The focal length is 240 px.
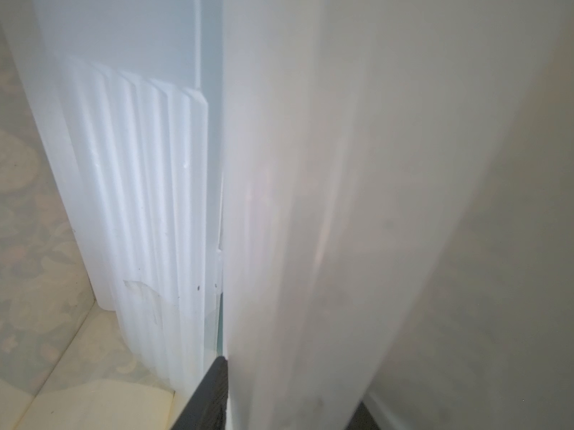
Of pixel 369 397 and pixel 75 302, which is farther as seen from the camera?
pixel 75 302

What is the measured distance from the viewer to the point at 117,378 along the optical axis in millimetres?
169

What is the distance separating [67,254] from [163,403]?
0.12 metres

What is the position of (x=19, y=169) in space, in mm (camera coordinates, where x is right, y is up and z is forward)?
(-156, 25, 133)

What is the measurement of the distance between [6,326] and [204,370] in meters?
0.14

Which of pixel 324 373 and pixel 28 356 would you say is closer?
pixel 324 373

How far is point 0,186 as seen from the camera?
0.13 meters

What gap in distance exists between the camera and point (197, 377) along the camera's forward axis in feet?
0.46

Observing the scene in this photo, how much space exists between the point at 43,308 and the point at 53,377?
0.164 ft

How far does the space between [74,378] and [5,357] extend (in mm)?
44

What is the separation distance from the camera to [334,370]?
7.9 cm

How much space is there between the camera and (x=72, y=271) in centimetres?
17.2

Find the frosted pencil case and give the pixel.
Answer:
[148, 223]

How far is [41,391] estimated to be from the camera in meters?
0.16

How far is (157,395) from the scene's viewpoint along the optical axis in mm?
167

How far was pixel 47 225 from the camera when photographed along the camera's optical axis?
0.15 metres

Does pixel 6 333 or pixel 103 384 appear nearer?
pixel 6 333

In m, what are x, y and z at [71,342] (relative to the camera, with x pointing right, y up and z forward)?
(-0.171, -0.094, 0.178)
